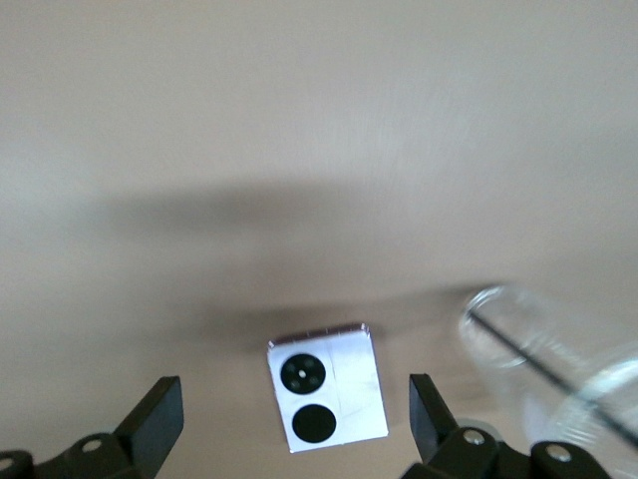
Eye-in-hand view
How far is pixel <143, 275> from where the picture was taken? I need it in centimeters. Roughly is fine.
Roughly 27 centimeters

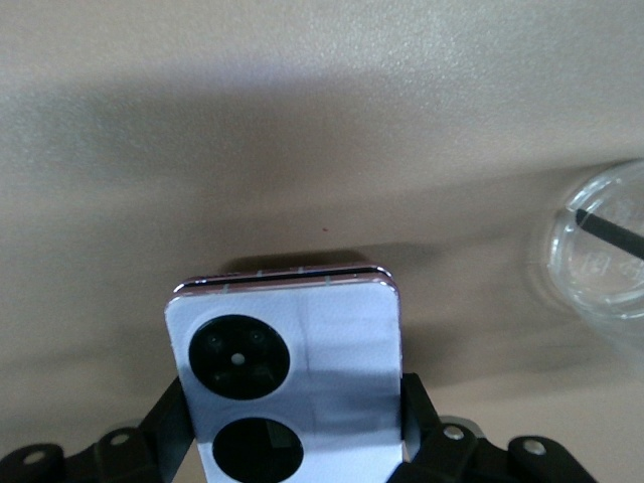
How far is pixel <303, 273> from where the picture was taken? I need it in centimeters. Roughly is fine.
Roughly 13 centimeters

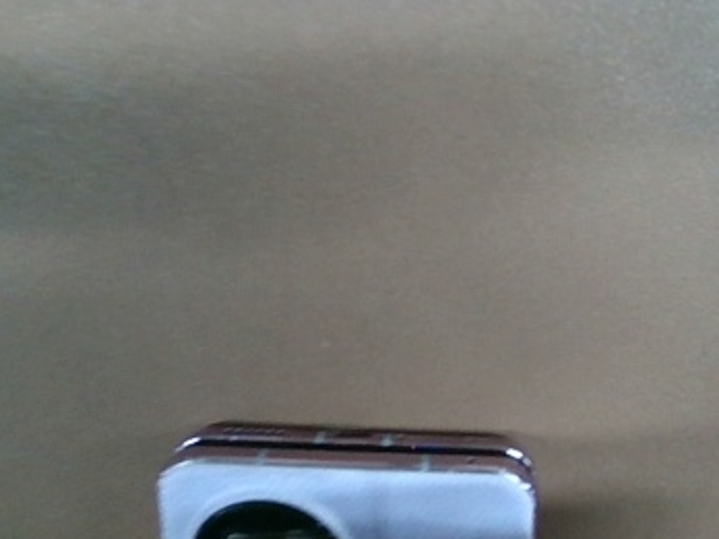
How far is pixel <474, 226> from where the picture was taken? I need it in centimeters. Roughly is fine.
Roughly 15 centimeters

